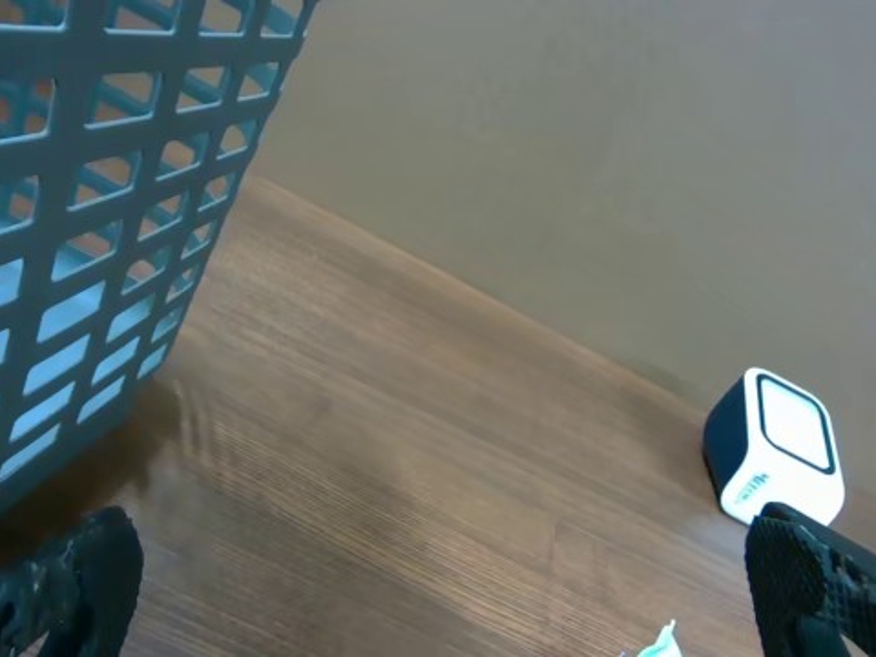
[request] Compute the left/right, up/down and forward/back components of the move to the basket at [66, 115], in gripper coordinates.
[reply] Left: 0.083 m; up: 0.058 m; forward: 0.066 m.
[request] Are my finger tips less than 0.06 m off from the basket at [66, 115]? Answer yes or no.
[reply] No.
